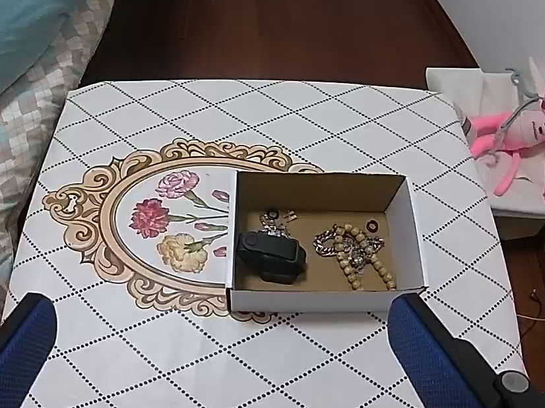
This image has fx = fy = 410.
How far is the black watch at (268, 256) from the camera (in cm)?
38.8
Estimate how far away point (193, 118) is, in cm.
51.9
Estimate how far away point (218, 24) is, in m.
1.35
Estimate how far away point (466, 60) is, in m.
1.19
